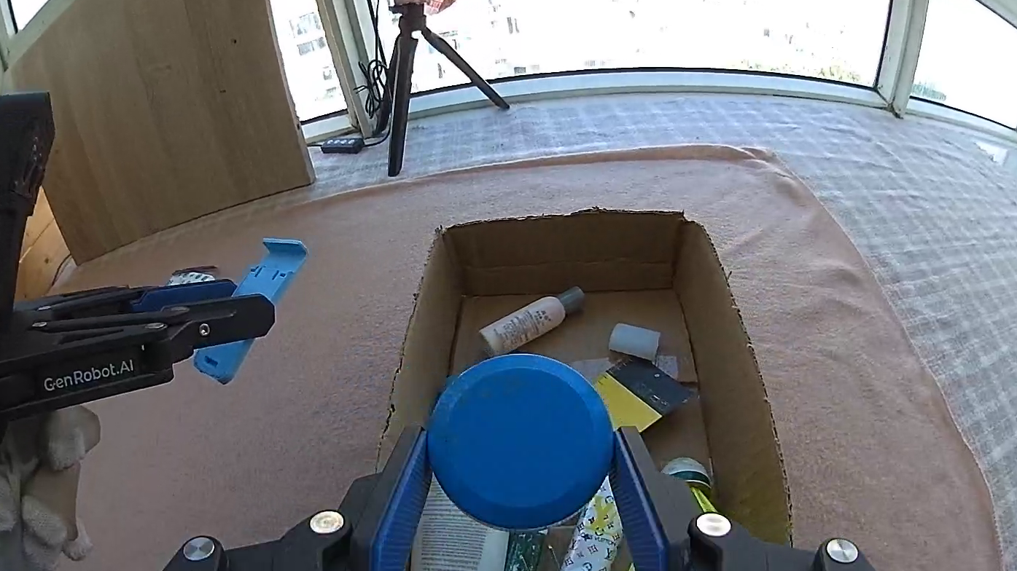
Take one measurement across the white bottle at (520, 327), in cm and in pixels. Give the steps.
True span ≈ 7.3 cm
Edges: (485, 346), (584, 295)
Apparent span = √((584 − 485)² + (346 − 295)²) = 111 px
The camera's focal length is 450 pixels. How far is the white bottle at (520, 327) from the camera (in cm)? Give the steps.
Depth = focal length × true span ÷ apparent span = 450 × 7.3 ÷ 111 = 29.6 cm
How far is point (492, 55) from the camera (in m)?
0.56
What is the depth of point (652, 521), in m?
0.08
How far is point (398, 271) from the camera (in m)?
0.36
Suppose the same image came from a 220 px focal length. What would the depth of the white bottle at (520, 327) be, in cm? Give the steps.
Depth = focal length × true span ÷ apparent span = 220 × 7.3 ÷ 111 = 14.5 cm
